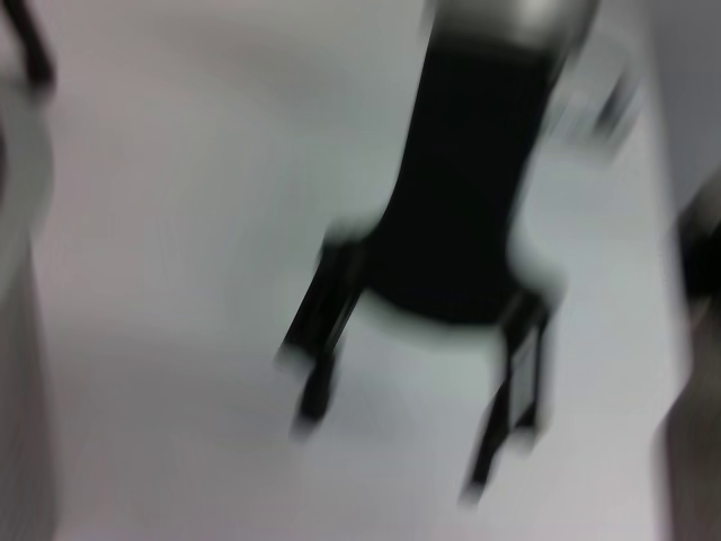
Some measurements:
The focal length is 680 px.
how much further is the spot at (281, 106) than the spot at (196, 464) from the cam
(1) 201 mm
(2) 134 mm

(2) 134 mm

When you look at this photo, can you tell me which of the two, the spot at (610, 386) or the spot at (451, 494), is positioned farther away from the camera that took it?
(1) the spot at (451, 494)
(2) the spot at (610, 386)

(2) the spot at (610, 386)

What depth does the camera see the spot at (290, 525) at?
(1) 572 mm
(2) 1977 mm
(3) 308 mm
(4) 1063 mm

(3) 308 mm

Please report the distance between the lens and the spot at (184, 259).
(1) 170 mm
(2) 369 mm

(2) 369 mm

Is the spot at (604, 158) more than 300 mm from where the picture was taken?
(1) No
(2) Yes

(2) Yes

